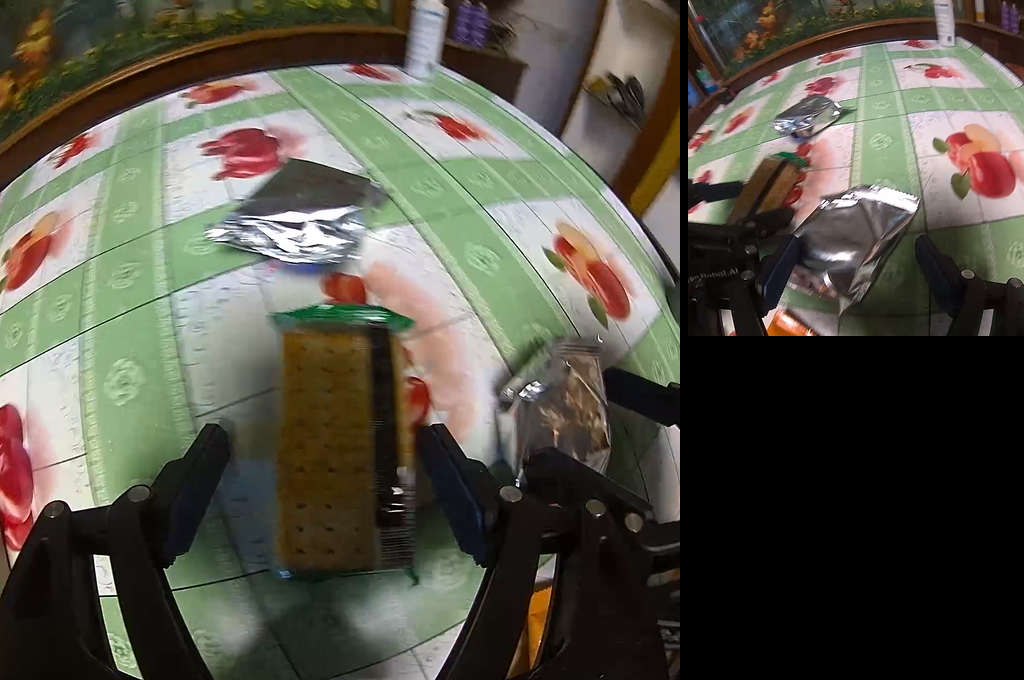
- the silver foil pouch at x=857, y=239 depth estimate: 0.103 m
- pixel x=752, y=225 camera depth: 0.106 m
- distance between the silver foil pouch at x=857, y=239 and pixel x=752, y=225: 0.070 m
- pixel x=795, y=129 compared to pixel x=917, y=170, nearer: pixel x=917, y=170
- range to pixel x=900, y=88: 0.244 m
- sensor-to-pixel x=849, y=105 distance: 0.247 m
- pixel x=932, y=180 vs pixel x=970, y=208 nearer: pixel x=970, y=208
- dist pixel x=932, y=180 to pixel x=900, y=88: 0.158 m
